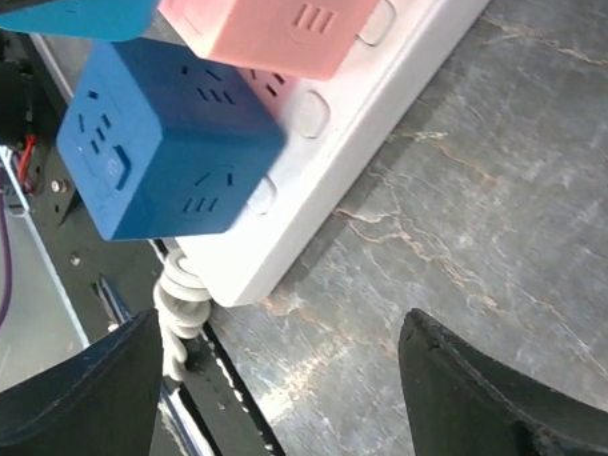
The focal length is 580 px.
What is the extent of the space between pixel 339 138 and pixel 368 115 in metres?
0.01

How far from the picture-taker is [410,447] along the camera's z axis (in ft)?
0.79

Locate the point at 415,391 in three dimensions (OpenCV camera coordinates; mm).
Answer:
(25, 37, 129)

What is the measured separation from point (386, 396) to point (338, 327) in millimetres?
37

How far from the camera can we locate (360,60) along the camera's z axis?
0.683 ft

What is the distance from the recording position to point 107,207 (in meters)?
0.22

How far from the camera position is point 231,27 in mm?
172

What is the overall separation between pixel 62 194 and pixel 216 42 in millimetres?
285

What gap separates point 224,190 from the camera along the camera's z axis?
0.23 meters

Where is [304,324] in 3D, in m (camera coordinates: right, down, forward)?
(0.000, 0.047, 0.277)

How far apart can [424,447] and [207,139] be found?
130 mm

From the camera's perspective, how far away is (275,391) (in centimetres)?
29.4

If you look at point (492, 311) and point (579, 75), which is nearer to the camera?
point (579, 75)

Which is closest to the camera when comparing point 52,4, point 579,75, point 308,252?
point 52,4

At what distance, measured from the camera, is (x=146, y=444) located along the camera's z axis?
12.8 cm

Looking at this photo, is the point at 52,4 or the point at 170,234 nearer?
the point at 52,4

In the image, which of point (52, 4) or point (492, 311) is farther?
point (492, 311)

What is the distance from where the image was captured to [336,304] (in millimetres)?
263

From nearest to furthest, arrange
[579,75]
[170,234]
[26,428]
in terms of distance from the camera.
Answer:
[26,428] → [579,75] → [170,234]

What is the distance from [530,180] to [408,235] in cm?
5.3

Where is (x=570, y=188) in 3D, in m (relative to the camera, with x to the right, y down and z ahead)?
(0.088, -0.013, 0.194)

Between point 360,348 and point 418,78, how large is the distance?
0.12 meters

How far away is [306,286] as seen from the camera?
10.81 inches
